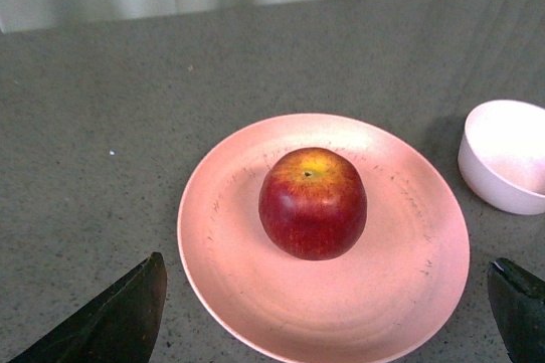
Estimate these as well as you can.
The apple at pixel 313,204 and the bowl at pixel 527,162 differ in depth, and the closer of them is the apple.
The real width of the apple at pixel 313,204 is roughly 8 cm.
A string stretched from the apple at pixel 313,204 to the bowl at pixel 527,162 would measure 26 cm.
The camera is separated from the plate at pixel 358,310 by 29 cm.
